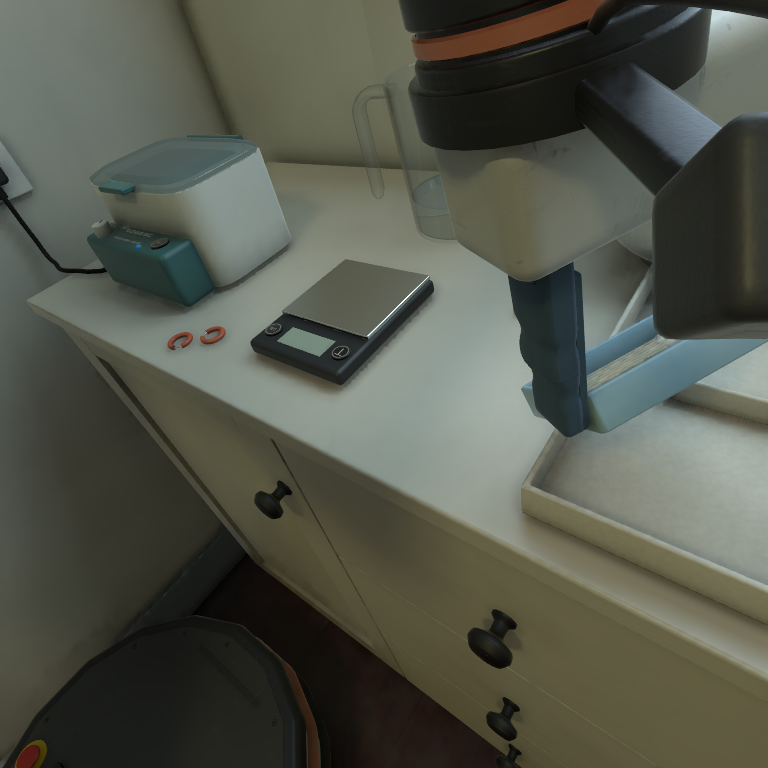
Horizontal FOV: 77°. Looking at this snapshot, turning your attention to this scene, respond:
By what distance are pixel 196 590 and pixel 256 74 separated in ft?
3.434

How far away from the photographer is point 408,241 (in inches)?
20.27

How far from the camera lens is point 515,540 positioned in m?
0.251

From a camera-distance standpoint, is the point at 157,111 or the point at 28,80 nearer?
the point at 28,80

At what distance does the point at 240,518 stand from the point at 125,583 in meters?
0.327

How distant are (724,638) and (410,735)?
85.1 centimetres

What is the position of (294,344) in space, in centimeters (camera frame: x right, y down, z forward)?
(-7.3, -3.2, 39.0)

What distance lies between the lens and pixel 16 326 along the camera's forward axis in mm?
689

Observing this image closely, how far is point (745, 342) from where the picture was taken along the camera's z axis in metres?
0.196

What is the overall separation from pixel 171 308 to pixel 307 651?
810 millimetres

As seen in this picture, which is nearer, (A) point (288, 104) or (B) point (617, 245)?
(B) point (617, 245)

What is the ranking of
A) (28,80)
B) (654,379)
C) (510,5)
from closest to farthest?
(510,5) → (654,379) → (28,80)

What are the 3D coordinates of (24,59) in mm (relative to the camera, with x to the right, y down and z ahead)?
(-459, -415, 612)

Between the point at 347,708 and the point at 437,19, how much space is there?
1.073 meters

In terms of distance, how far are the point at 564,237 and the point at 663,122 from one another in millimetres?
48

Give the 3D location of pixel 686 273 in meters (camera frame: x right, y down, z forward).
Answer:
(0.040, -0.015, 0.063)

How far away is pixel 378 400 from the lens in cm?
34.8

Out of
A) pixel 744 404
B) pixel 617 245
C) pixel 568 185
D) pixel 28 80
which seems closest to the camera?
pixel 568 185

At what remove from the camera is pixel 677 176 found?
66mm

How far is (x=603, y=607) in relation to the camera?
230mm

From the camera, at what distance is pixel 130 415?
865mm

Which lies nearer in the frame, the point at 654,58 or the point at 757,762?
the point at 654,58

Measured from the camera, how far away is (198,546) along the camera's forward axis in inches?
42.71
